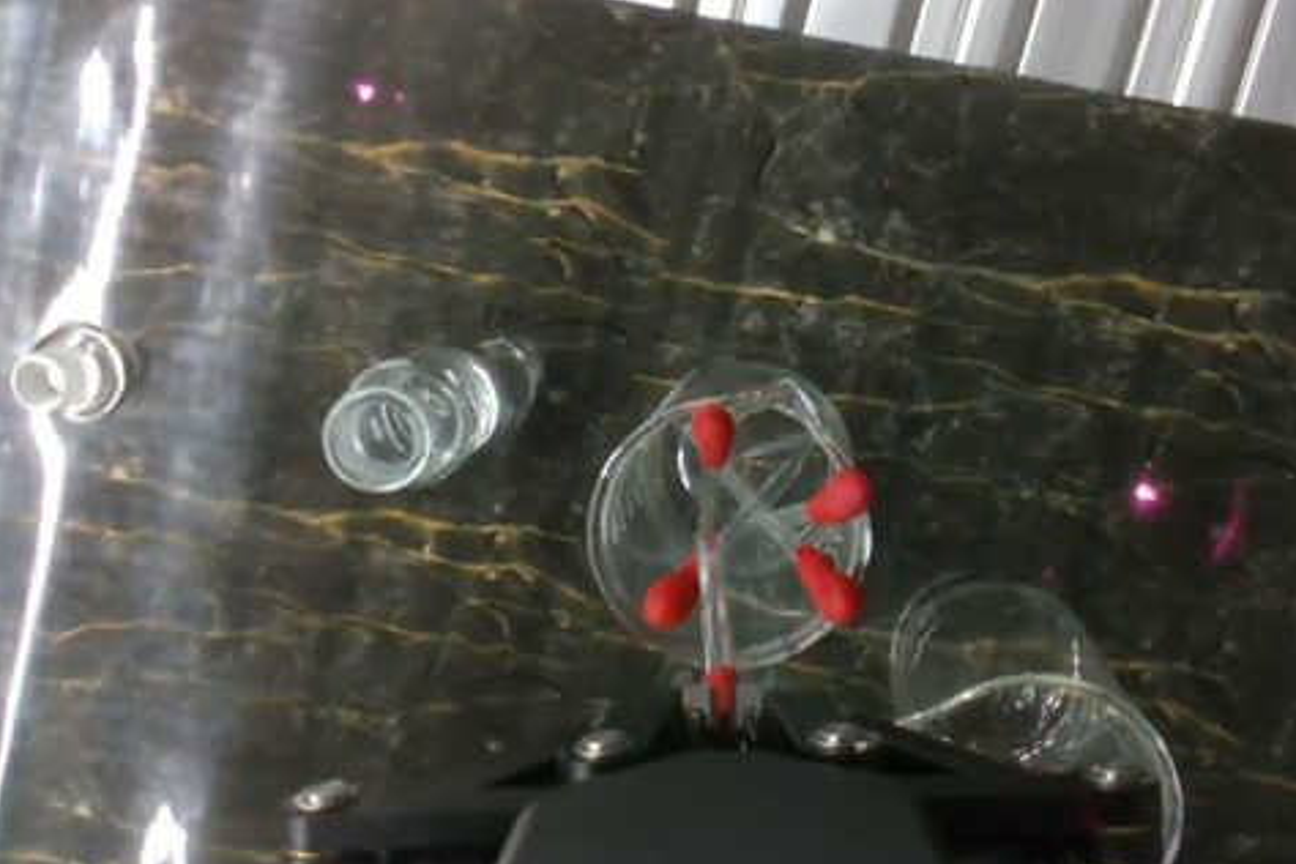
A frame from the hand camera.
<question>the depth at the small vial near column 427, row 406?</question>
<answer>approx. 16 inches</answer>
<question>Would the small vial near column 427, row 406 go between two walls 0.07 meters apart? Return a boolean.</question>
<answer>true</answer>
